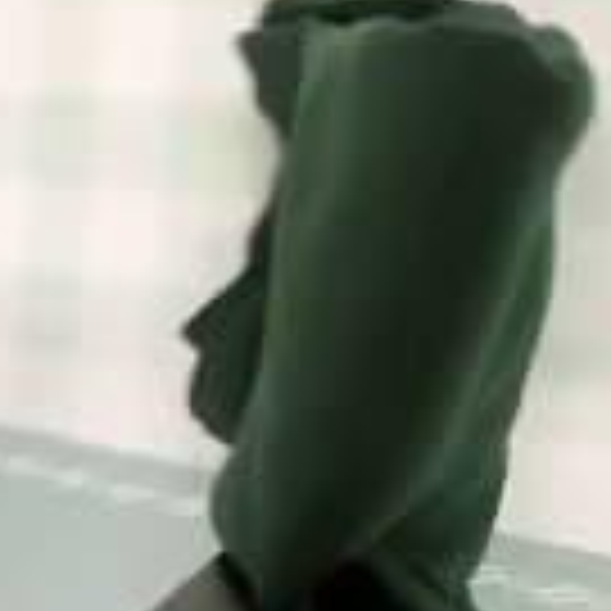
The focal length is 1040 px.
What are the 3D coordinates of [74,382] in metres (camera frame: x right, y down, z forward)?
(-0.112, 0.037, 0.499)

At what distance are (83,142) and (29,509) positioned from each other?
0.187 m

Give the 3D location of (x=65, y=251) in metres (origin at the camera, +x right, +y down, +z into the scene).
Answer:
(-0.115, -0.026, 0.495)

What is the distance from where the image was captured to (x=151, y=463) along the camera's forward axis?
1.585 feet

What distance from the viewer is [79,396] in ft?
1.636

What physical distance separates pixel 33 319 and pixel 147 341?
68mm

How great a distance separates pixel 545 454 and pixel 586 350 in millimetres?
44

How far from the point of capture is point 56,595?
1.697ft

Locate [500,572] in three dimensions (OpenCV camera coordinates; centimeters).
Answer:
(7.8, 10.7, 41.4)

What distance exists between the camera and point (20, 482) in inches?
20.47

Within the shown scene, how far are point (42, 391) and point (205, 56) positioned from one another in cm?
18.3

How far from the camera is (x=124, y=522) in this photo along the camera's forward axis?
49.3 cm

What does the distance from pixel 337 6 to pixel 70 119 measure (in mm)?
147

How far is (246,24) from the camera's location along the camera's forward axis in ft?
1.439

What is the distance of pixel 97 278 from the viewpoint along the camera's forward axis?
1.601 ft

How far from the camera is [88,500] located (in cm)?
50.2

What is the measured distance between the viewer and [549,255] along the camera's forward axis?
0.386 meters
